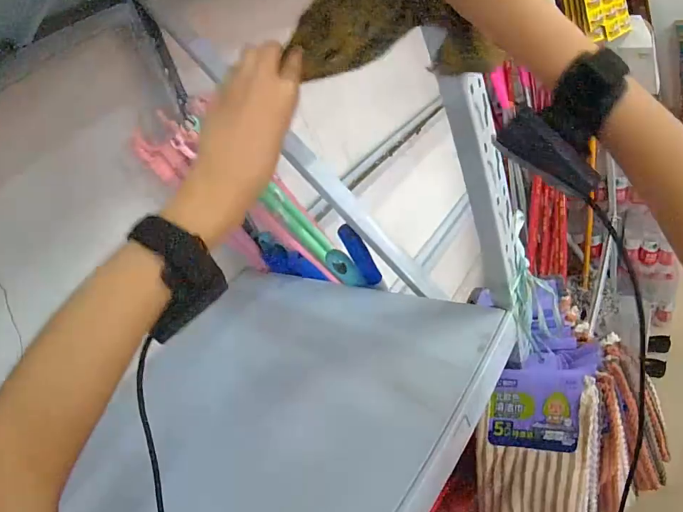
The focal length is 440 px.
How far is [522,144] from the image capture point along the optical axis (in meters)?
0.242

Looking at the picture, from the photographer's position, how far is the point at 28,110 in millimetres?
563

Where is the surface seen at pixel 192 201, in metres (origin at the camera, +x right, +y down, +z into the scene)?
(-0.092, -0.033, 0.258)

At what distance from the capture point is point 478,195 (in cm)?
40.9

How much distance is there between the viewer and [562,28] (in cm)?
21.2

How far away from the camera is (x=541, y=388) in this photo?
466 mm

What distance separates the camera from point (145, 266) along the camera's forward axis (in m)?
0.239

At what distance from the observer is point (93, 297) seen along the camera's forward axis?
22.5 centimetres

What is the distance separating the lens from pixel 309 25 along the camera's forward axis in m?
0.331

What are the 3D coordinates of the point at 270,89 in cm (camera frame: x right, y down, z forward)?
(-5.1, -11.4, 28.6)

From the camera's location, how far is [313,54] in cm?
34.4
